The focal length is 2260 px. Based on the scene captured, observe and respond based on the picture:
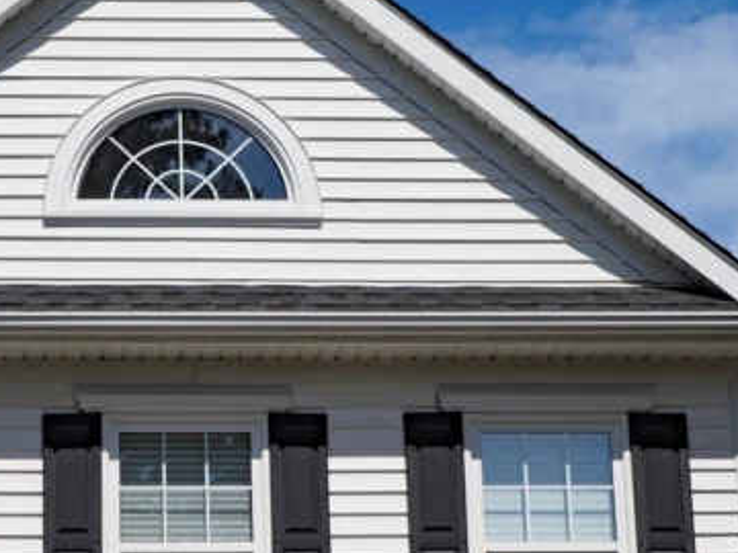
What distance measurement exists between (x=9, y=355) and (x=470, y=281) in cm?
324

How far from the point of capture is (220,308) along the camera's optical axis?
15002mm

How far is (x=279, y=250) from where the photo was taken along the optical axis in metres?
15.8

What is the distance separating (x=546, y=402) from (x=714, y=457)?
1191 millimetres

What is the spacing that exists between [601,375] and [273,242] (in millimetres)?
2435

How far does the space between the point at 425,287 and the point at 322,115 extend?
1457 millimetres

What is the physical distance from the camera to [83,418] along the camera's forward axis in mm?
15012

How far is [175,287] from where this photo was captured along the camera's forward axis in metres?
15.5

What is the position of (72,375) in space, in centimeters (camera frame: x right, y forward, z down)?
(-199, 1511, 67)

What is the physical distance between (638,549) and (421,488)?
1501 millimetres

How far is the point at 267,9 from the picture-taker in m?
16.3

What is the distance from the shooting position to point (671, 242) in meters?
15.8

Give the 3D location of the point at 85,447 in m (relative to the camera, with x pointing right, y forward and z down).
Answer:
(-1.88, 14.93, 1.14)

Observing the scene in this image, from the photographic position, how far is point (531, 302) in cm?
1549

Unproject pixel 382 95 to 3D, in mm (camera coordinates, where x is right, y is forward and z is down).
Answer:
(94, 16122, -1290)

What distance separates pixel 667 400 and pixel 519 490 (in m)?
1.19

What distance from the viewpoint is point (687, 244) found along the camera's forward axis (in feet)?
51.8

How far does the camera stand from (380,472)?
49.8 feet
